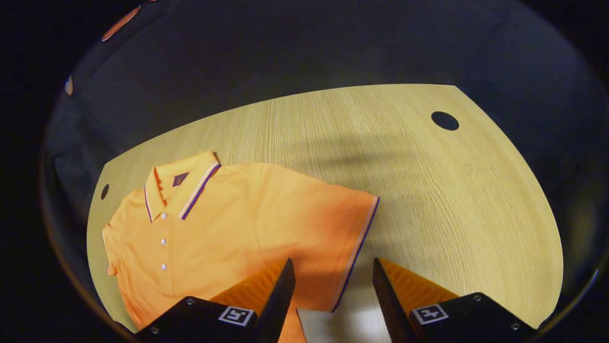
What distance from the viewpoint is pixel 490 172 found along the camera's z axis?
195 mm

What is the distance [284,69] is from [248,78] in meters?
0.07

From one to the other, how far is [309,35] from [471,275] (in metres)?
0.43

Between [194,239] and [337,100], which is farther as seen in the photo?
[337,100]

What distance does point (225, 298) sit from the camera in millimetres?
83

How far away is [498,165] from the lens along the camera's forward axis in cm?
19.8

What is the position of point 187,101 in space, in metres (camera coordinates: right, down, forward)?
(-0.243, -0.163, 0.329)

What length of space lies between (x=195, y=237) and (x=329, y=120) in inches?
10.71

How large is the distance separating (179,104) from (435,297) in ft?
1.59

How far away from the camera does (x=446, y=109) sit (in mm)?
288

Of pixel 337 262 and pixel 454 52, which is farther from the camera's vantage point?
pixel 454 52

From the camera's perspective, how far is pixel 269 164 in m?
0.26

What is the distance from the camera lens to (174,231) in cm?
21.8

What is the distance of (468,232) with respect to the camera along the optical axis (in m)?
0.16

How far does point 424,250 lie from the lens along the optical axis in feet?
0.53

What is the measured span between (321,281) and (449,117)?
1.168ft

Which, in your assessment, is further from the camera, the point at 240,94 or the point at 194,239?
the point at 240,94

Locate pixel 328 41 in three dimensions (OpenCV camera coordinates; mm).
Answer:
(30, -244, 257)

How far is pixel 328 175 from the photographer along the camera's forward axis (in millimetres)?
239

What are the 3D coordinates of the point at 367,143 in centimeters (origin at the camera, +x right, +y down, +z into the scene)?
(8.7, -4.5, 26.1)

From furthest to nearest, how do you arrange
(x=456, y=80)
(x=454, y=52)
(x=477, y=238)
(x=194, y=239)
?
1. (x=456, y=80)
2. (x=454, y=52)
3. (x=194, y=239)
4. (x=477, y=238)

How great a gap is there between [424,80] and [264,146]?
0.37 metres

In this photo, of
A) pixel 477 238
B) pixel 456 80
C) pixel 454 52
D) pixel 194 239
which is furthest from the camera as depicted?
pixel 456 80
